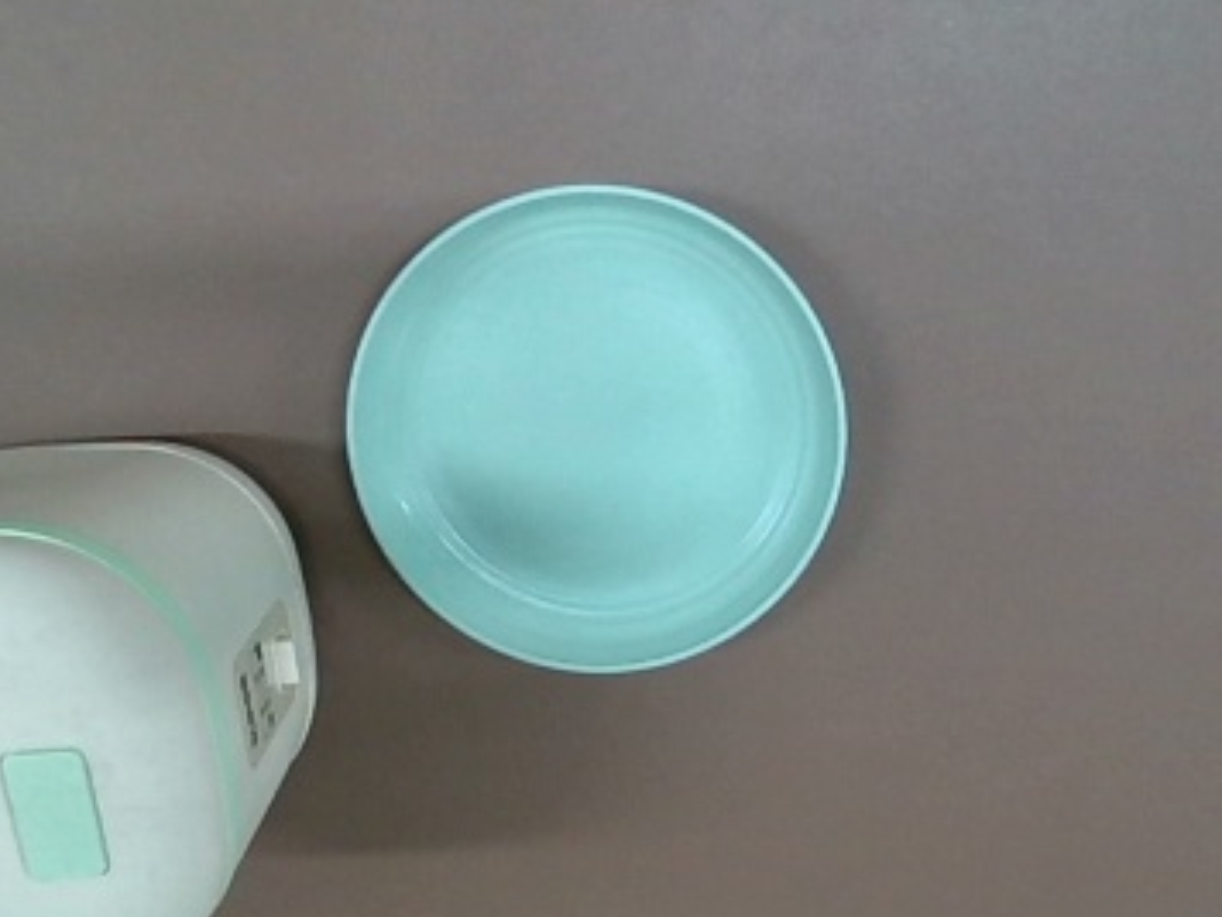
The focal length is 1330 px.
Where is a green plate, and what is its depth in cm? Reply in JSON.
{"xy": [592, 413], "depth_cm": 54.4}
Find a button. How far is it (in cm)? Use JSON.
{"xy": [42, 781], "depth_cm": 39.7}
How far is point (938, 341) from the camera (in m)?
0.539
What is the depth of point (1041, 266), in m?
0.529
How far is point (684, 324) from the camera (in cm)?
53.2
